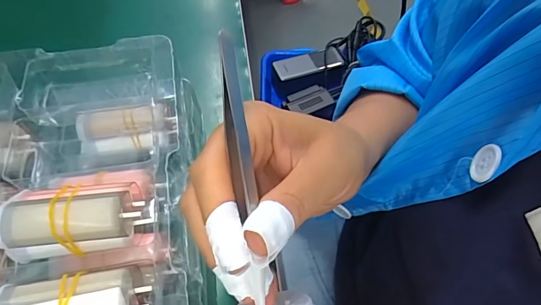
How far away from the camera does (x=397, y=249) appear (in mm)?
270

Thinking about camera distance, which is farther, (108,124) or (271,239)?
(108,124)

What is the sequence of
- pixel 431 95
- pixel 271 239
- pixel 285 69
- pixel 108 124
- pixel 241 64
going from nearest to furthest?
pixel 271 239 < pixel 431 95 < pixel 108 124 < pixel 241 64 < pixel 285 69

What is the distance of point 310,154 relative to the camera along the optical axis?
0.186 meters

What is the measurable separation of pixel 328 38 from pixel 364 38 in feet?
4.535

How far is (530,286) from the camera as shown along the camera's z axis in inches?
7.40

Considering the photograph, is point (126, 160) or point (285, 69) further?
point (285, 69)

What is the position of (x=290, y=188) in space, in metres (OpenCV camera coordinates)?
(0.009, 0.016, 0.173)

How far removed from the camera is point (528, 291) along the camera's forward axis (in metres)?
0.189

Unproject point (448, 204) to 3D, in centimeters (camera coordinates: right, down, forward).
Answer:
(10.0, 2.9, 22.0)

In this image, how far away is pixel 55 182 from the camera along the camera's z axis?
25.5cm

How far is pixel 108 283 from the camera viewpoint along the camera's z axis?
0.184 meters

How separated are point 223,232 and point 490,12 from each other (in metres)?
0.182

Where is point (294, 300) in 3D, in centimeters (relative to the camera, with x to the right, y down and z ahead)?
(1.1, 6.8, 18.1)

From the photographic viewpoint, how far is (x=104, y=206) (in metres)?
0.202

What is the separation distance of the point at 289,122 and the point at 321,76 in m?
0.521

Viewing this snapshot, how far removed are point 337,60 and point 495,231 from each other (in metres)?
0.547

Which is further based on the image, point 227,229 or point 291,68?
point 291,68

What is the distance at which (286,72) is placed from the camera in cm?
68.4

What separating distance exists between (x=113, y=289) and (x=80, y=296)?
1.4cm

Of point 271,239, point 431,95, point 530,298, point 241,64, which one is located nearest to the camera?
point 271,239

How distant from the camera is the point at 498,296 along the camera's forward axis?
0.199 metres

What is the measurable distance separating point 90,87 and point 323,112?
0.378 m
